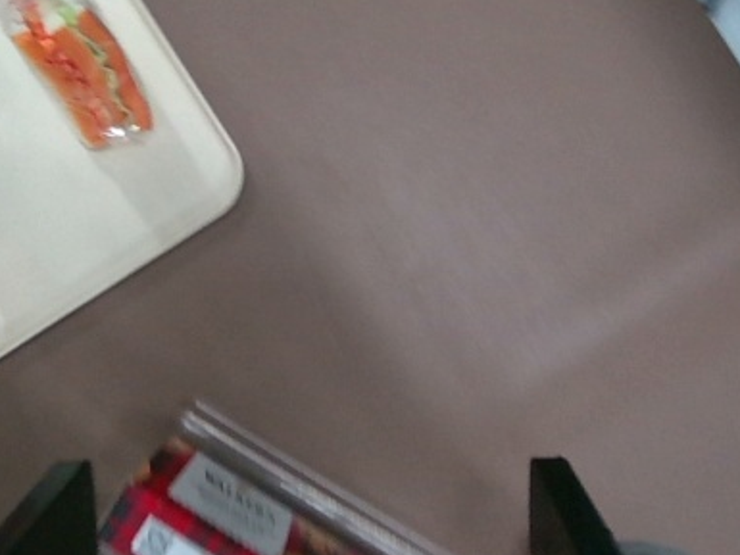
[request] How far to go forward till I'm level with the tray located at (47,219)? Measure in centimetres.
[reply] Approximately 35.4 centimetres.
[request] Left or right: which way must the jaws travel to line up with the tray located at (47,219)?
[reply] Left.
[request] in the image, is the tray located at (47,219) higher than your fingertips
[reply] Yes.
